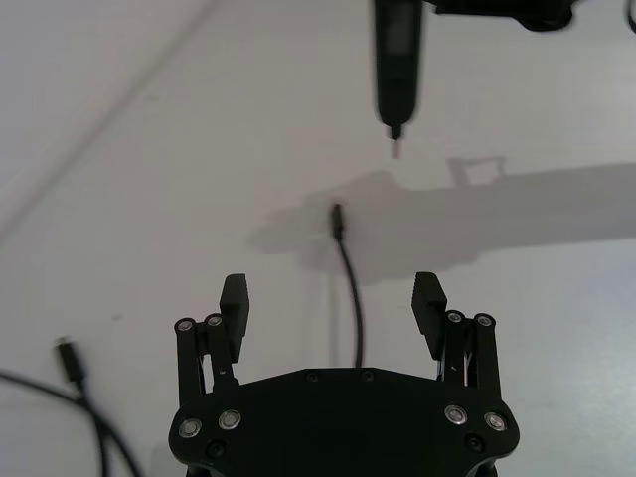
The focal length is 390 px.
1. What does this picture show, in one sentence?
It shows a black robot gripper open over a pale surface with black cables on it, and a dark pointed object coming in from the top.
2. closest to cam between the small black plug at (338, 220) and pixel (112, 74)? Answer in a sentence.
From the camera's viewpoint, the closer of the small black plug at (338, 220) and pixel (112, 74) is the small black plug at (338, 220).
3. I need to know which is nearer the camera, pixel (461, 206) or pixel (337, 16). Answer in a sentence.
Of pixel (461, 206) and pixel (337, 16), the one in front from the camera's view is pixel (461, 206).
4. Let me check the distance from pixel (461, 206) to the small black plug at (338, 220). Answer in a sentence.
The actual distance between pixel (461, 206) and the small black plug at (338, 220) is close to 9.8 cm.
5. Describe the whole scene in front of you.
My open black two-fingered gripper is at the bottom of the view, above a plain pale surface. A thin black cable with a small connector on its end lies between the fingers, and more black cable is at the lower left. A blurry dark tool-like object with a narrow tip hangs in from the top, and a shadow stretches across the surface from the right.
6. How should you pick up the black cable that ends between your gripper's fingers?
Grip it gently just behind the connector.
